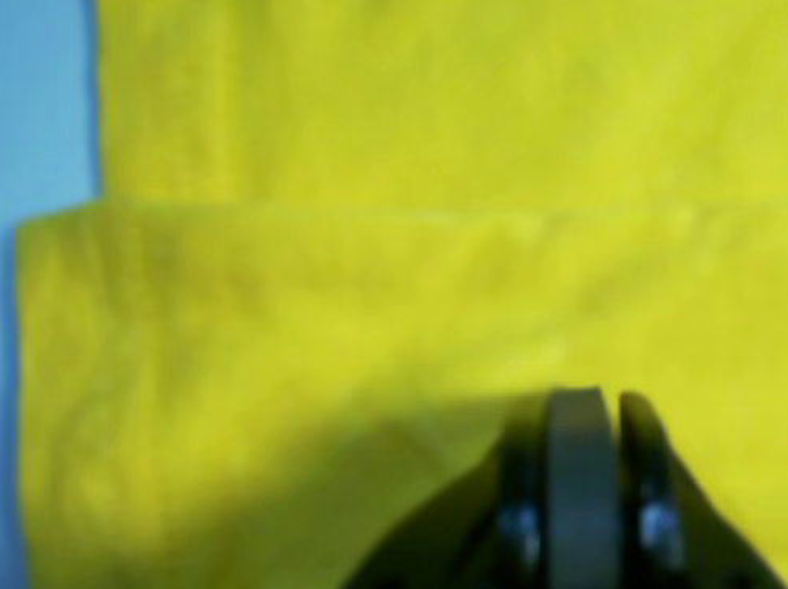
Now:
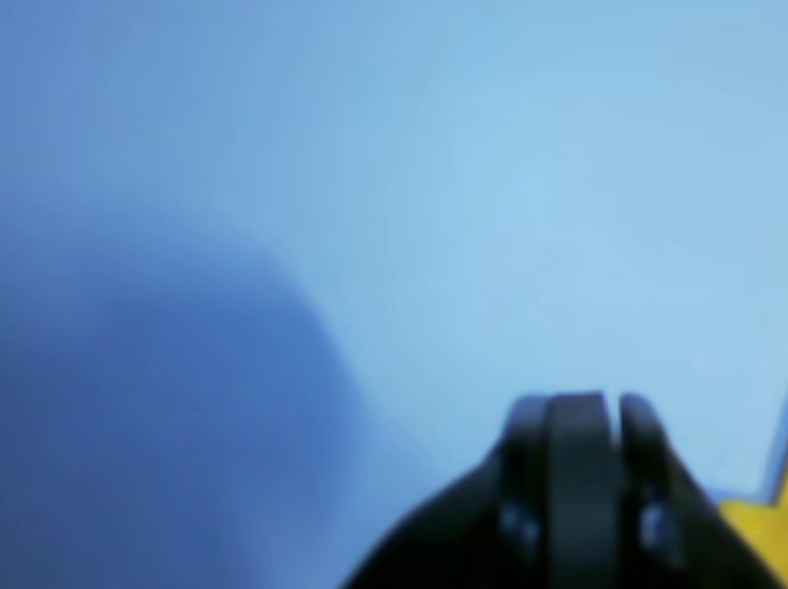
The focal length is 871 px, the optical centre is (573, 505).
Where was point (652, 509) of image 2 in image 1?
on the gripper
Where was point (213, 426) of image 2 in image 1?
out of view
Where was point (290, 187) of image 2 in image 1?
out of view
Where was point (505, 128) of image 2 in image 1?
out of view
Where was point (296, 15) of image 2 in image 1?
out of view
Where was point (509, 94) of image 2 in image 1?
out of view
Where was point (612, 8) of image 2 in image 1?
out of view
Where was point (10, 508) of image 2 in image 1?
out of view
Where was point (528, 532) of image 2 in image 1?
on the gripper
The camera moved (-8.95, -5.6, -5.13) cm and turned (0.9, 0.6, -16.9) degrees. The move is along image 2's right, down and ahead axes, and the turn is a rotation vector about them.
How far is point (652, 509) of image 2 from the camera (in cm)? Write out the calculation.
In image 1: it moves with the camera, so can't triangulate
Depth ≈ 9.4 cm
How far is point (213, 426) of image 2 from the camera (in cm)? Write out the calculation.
In image 1: out of view, so can't triangulate
Depth ≈ 17.9 cm
